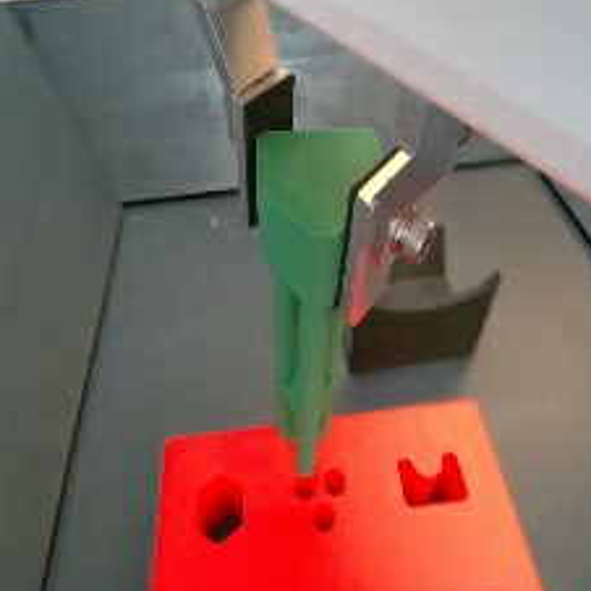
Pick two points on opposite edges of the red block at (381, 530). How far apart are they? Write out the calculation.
Real span ≈ 22.8 cm
Edge pixels: (158, 530), (521, 530)
Span in pixels = 521 - 158 = 363 px
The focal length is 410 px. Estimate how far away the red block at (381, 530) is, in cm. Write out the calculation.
Depth = focal length · real span / span in pixels = 410 · 22.8 / 363 = 25.8 cm
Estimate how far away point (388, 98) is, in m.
0.511
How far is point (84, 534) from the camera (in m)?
0.313
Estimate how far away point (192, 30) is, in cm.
48.0
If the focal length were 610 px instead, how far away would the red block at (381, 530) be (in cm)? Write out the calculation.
Depth = focal length · real span / span in pixels = 610 · 22.8 / 363 = 38.3 cm
